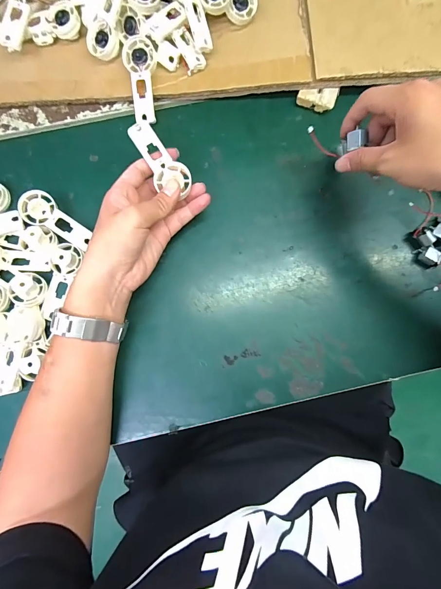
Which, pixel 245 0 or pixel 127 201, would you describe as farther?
pixel 245 0

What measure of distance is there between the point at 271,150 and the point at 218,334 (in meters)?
0.248

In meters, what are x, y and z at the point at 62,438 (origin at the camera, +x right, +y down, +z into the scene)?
(-0.148, 0.135, 0.289)

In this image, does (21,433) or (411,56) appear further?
(411,56)

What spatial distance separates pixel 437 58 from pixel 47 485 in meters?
0.632

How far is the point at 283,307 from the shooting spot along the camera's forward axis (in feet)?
1.250

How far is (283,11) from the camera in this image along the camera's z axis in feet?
1.296

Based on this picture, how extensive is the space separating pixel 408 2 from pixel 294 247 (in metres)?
0.346

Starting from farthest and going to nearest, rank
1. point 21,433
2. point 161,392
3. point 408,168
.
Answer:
point 161,392
point 21,433
point 408,168

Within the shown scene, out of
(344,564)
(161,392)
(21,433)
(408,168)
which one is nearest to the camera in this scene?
(344,564)

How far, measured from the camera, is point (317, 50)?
0.385 metres

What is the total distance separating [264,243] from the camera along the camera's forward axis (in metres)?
0.389

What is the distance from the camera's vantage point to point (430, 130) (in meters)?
0.236

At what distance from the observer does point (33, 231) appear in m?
0.358

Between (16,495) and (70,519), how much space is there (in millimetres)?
53

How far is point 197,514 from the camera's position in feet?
0.972

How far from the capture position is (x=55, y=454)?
286mm

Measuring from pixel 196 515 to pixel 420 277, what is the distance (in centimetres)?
37.1

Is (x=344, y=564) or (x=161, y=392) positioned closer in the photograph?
(x=344, y=564)

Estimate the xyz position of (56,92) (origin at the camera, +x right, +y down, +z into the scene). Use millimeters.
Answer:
(-212, -260, 400)

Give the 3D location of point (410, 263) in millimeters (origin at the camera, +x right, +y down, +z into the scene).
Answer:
(240, -39, 390)

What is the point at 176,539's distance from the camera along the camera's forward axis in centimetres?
27.1

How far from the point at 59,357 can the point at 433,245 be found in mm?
439
